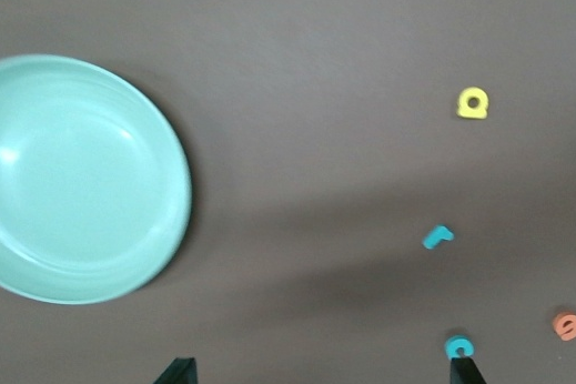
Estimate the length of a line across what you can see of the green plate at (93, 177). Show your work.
Physical size: about 19.3 cm
Edges: (92, 64), (92, 302)
Size in the image = 302 - 64 = 238 px
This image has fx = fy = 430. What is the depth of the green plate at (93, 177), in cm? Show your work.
Depth = focal length * physical size / size in the image = 430 * 19.3 / 238 = 34.9 cm
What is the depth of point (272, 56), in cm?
35.8
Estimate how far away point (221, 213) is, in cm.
37.8
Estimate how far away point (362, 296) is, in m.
0.401
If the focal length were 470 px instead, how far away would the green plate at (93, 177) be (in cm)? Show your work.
Depth = focal length * physical size / size in the image = 470 * 19.3 / 238 = 38.1 cm
